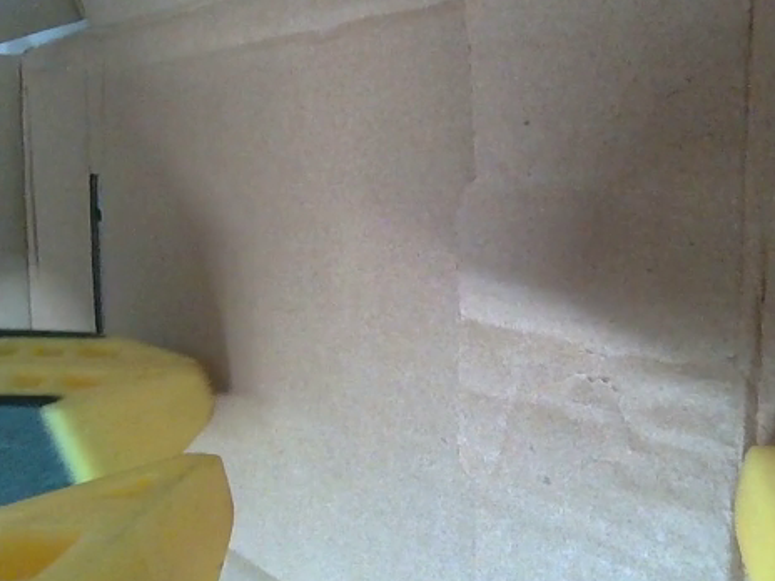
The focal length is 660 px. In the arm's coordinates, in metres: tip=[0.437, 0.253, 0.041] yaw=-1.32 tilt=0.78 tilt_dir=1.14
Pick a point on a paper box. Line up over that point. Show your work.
Paper box: at (607, 252)
Spot straight below the gripper: (583, 436)
Offset right in the picture ≈ 0.006 m
Offset up in the picture ≈ 0.032 m
Picture right, in the arm's axes = (cos(yaw), sin(yaw)) = (cos(-1.32), sin(-1.32)) = (0.248, -0.969)
Picture up, in the arm's axes = (-sin(yaw), cos(yaw)) = (0.969, 0.248)
Move = offset right × picture right + offset up × picture up = 0.006 × (0.248, -0.969) + 0.032 × (0.969, 0.248) = (0.032, 0.002) m
Goal = tip + move = (0.437, 0.253) + (0.032, 0.002) = (0.469, 0.255) m
Distance to move = √(0.032² + 0.002²) = 0.032 m
Lined up to begin with (within 0.02 m)? 0.032 ≥ 0.02, so no
